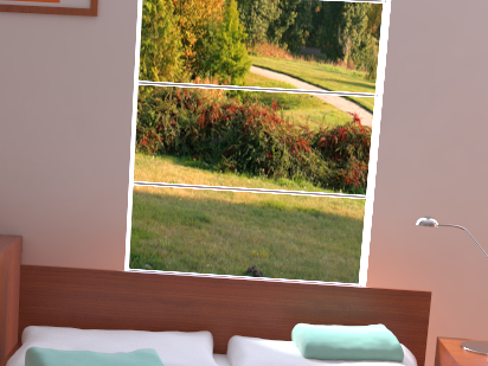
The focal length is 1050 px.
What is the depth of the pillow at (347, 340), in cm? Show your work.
Opposite edges: (293, 341), (400, 343)
Actual span ≈ 34.9 cm
Span in the image = √((400 - 293)² + (343 - 341)²) = 107 px
Distance from the camera = focal length × actual span / span in the image = 1050 × 34.9 / 107 = 342.5 cm
